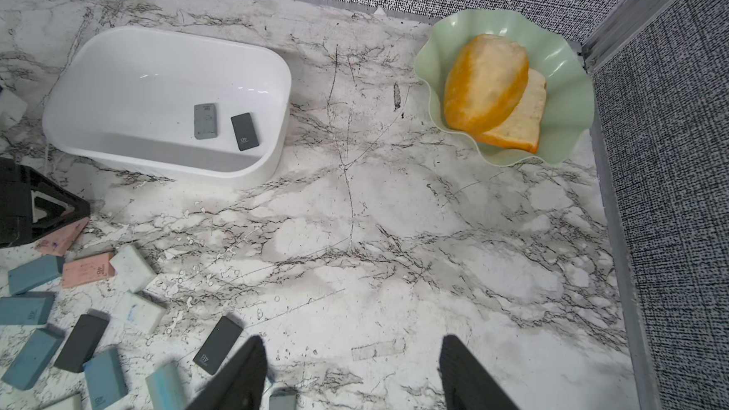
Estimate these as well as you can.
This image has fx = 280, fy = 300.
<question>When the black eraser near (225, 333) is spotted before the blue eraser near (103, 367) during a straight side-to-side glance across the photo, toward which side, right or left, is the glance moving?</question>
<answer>left</answer>
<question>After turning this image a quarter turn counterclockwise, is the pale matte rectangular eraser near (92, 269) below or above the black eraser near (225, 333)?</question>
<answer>below</answer>
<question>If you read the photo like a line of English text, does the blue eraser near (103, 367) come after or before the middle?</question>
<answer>before</answer>
